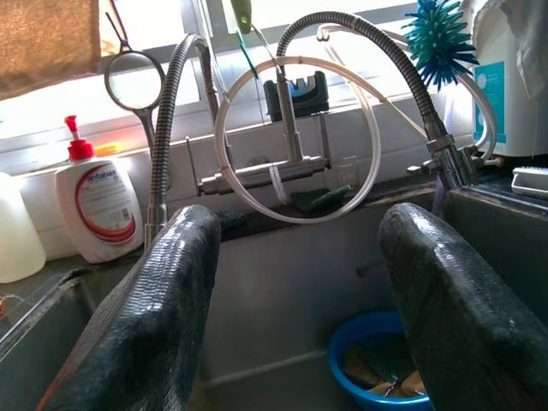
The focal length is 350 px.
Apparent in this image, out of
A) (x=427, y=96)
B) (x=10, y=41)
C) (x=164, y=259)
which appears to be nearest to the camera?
(x=164, y=259)

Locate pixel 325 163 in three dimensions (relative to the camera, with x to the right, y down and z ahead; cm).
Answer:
(6.8, -5.5, 47.1)

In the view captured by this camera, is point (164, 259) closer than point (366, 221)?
Yes

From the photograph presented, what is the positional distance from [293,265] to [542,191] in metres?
0.303

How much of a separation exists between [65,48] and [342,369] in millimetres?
548

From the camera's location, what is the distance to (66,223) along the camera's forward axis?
417 mm

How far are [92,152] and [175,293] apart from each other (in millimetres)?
440

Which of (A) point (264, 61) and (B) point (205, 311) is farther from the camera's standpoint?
(A) point (264, 61)

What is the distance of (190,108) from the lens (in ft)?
1.570

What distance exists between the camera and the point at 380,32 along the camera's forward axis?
0.334 metres

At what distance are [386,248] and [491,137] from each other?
327 millimetres

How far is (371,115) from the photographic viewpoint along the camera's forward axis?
50.0cm

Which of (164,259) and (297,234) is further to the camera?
(297,234)

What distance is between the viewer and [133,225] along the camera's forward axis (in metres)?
0.450

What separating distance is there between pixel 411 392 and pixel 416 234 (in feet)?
1.305

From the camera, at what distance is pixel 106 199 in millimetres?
427

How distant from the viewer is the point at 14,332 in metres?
0.310

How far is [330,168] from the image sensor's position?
1.564 feet

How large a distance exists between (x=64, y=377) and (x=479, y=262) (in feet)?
0.254

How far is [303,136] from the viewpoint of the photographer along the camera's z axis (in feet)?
1.561

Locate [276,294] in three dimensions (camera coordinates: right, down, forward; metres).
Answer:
(0.000, 0.130, 0.481)

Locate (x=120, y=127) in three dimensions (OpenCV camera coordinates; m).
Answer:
(-0.233, -0.112, 0.501)

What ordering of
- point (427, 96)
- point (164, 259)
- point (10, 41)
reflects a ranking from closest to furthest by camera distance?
point (164, 259) < point (427, 96) < point (10, 41)
